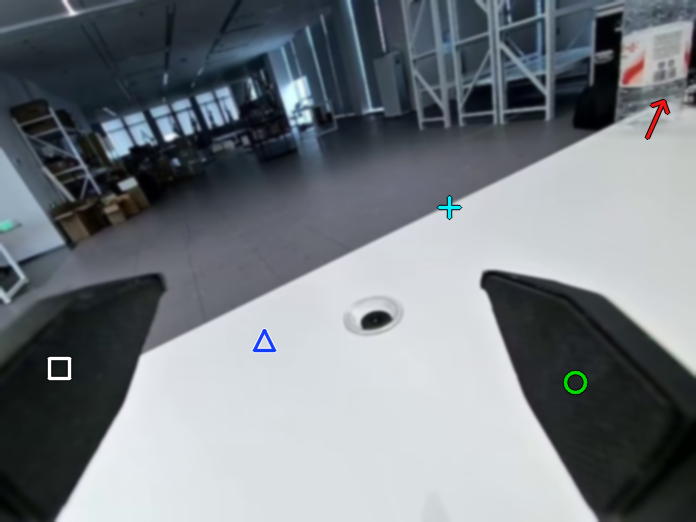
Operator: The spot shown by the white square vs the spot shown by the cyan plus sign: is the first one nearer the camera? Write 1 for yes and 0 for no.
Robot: 1
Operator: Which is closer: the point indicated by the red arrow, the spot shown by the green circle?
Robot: the spot shown by the green circle
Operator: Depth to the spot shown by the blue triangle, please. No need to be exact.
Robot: 39 cm
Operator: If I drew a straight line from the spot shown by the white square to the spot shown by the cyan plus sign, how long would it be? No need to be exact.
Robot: 61 cm
